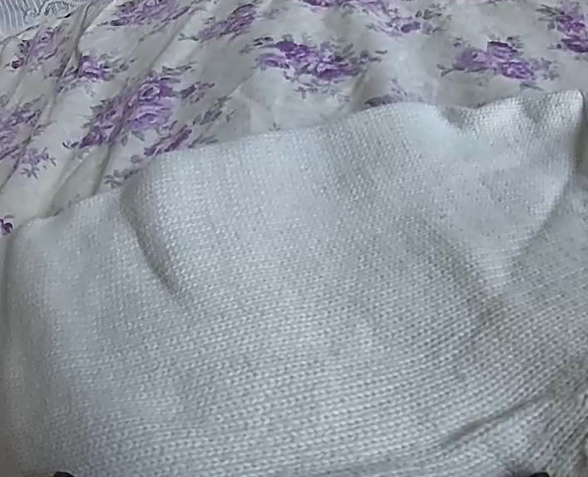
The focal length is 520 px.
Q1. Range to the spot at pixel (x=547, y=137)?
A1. 172 mm

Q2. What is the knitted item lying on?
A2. It is lying on a pale cloth with a purple flower pattern.

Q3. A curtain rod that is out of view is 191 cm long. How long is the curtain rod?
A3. The curtain rod is 191 cm long.

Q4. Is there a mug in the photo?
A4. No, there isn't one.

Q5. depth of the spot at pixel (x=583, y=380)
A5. 97 mm

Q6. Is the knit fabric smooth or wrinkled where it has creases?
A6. Wrinkled

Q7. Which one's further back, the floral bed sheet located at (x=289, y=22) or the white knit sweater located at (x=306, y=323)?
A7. the floral bed sheet

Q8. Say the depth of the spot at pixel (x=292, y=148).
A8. 180 mm

